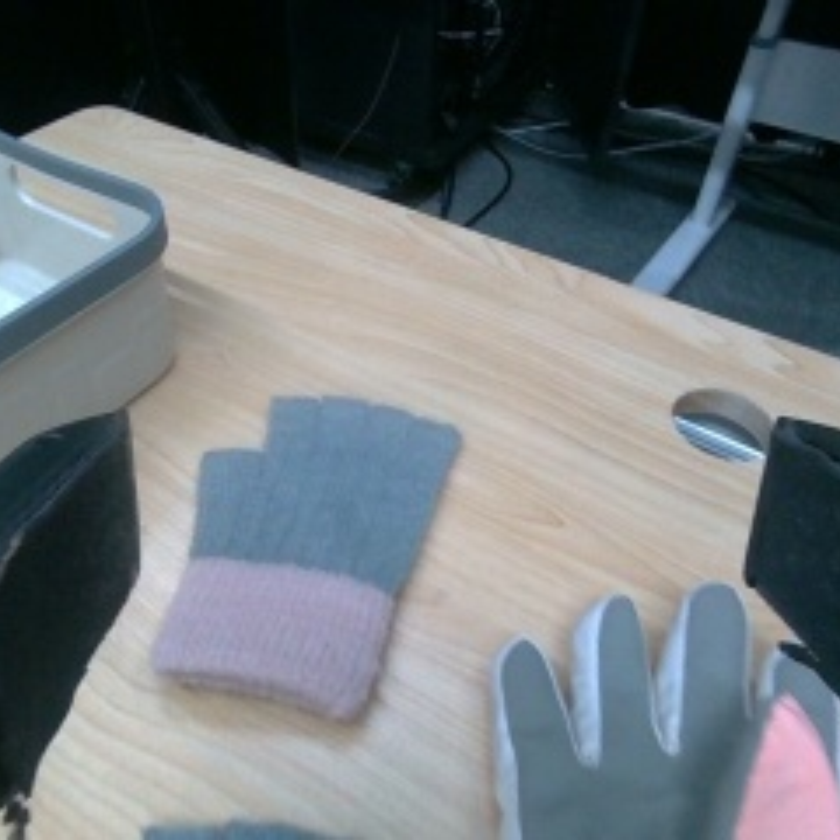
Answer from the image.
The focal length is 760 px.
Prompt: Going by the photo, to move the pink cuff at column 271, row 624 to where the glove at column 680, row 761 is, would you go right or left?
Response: right

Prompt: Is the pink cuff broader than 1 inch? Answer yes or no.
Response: yes

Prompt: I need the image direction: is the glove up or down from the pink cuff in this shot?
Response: down

